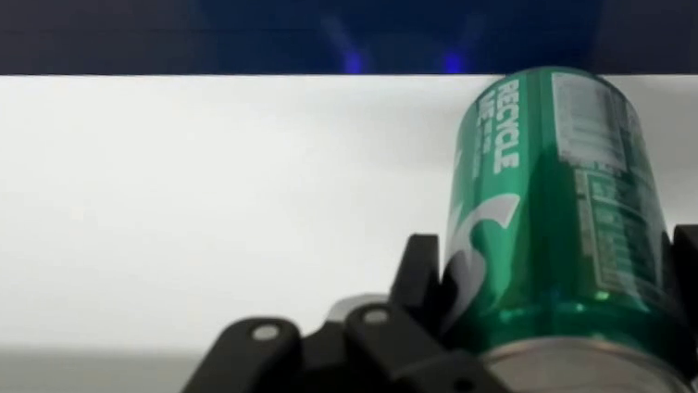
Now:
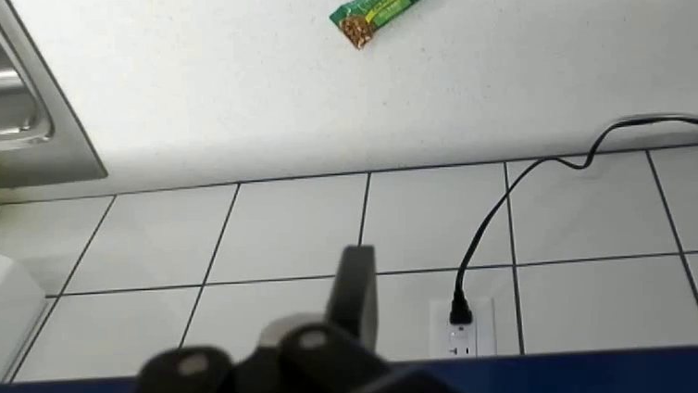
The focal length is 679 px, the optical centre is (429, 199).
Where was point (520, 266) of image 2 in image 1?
hidden
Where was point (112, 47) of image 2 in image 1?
out of view
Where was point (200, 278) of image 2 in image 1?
out of view
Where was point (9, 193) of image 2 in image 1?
out of view
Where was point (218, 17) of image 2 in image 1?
out of view
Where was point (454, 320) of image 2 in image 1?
hidden
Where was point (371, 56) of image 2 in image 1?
out of view
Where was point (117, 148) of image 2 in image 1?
out of view
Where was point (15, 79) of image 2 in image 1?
out of view
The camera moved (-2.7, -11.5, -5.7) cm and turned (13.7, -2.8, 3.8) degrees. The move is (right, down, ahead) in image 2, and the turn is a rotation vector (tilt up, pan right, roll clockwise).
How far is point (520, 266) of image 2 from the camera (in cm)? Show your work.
Match in image 1: hidden, so can't triangulate
Depth ~ 82.5 cm
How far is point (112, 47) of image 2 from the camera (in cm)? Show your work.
Match in image 1: out of view, so can't triangulate
Depth ~ 89.4 cm
